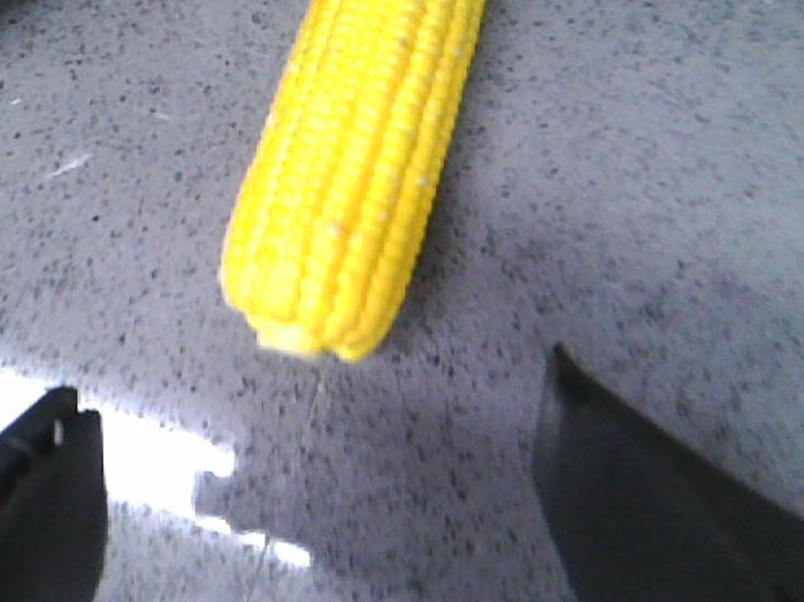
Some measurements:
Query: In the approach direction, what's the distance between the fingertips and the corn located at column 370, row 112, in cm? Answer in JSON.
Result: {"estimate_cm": 9.9}
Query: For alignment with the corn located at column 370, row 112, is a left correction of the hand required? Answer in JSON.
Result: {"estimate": false}
